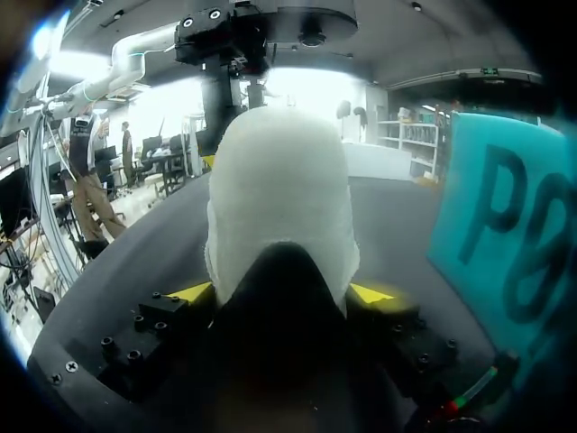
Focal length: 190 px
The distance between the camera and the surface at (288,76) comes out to 3.73 m.
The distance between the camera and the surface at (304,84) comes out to 3.85 m.
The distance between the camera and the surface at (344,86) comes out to 3.89 m.
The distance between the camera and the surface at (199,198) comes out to 0.34 m.
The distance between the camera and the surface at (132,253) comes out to 0.17 m.
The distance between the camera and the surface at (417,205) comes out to 0.32 m.
